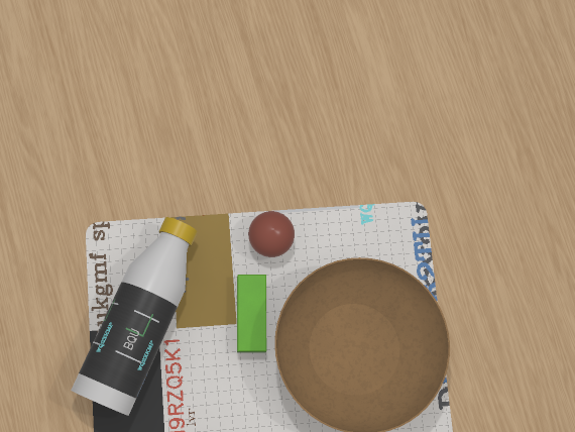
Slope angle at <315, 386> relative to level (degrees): 39 deg
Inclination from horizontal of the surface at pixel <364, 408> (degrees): 41 deg
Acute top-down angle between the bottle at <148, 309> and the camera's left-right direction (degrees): 67 deg
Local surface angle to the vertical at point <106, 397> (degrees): 76 deg
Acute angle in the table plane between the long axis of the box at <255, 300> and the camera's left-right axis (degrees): 89 deg
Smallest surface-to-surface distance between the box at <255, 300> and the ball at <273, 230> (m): 0.015 m
